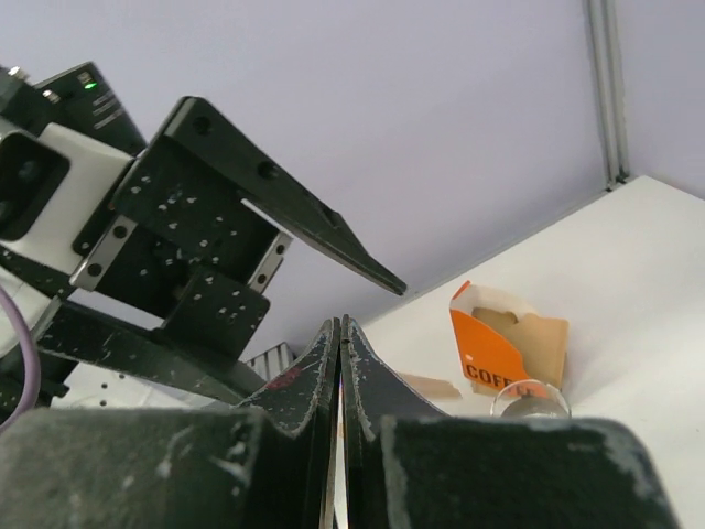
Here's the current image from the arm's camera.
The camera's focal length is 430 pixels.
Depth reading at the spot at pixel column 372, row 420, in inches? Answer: 2.7
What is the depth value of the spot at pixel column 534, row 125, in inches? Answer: 29.5
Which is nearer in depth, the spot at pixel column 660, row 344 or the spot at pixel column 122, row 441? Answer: spot at pixel column 122, row 441
